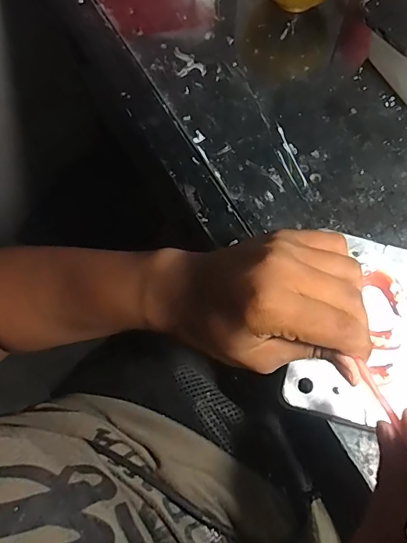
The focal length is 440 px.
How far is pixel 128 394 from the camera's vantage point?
1.251 feet

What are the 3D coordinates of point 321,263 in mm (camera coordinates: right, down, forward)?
(70, -5, 253)

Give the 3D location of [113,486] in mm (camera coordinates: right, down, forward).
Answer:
(-58, 142, 306)

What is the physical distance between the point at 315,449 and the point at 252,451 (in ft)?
0.23

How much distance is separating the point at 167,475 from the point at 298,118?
34.2 centimetres

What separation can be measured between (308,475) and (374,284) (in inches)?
7.13

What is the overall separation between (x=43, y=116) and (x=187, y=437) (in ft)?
2.25

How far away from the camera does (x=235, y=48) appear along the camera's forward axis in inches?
18.10

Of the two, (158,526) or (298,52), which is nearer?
(158,526)

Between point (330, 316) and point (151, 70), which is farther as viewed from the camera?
point (151, 70)

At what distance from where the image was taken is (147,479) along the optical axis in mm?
326

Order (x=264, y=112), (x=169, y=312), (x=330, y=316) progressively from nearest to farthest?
1. (x=330, y=316)
2. (x=169, y=312)
3. (x=264, y=112)

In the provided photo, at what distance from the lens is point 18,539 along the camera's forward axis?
24.4 cm

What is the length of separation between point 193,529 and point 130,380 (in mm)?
126

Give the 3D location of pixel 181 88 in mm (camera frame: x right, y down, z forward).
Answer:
(-21, -186, 441)

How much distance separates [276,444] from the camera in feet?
1.26

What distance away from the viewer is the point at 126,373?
0.39m

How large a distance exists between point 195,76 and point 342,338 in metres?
0.33

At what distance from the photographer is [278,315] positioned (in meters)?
0.23

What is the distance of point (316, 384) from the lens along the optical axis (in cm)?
30.5

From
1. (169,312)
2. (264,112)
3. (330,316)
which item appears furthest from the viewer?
(264,112)

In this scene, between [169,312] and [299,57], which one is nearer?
[169,312]

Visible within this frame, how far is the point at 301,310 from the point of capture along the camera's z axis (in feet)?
0.75
